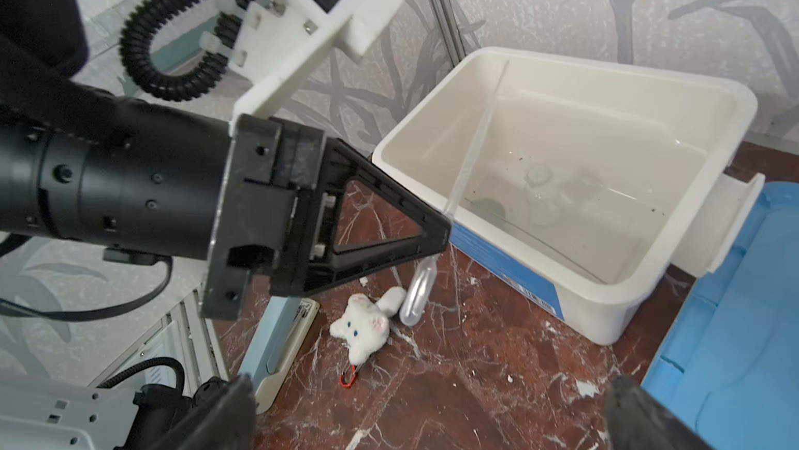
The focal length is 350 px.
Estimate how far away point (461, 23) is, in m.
0.789
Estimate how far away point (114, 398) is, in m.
0.351
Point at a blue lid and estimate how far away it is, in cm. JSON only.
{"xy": [792, 368], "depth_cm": 30.9}
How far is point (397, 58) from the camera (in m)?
0.779
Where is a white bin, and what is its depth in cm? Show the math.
Position in the image: (633, 132)
Opposite edges: (458, 64), (724, 255)
Apparent size = √((724 − 458)² + (255 − 64)²) = 327 px
Actual size ≈ 36.1 cm
Depth = focal length × actual size / apparent size = 350 × 36.1 / 327 = 38.6 cm
